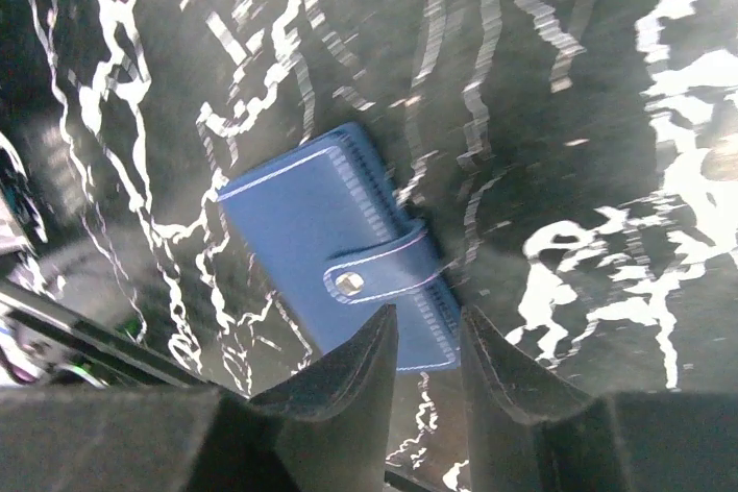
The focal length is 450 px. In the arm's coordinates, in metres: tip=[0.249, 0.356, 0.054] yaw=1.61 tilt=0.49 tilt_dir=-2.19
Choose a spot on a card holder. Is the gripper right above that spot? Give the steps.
Card holder: pixel (347, 255)
Spot straight below the gripper: (461, 256)
Gap right in the image ≈ -0.039 m
Gap up in the image ≈ 0.003 m
Image right, in the arm's axes = (cos(yaw), sin(yaw)) = (cos(1.61), sin(1.61)) = (-0.039, 0.999)
Image up, in the arm's axes = (-sin(yaw), cos(yaw)) = (-0.999, -0.039)
Move = gap right × image right + gap up × image up = -0.039 × (-0.039, 0.999) + 0.003 × (-0.999, -0.039) = (-0.001, -0.039) m
Target = tip + move = (0.249, 0.356) + (-0.001, -0.039) = (0.248, 0.317) m
Length of the move = √((-0.001)² + (-0.039)²) = 0.039 m
Lined up (within 0.02 m)? 0.039 ≥ 0.02, so no
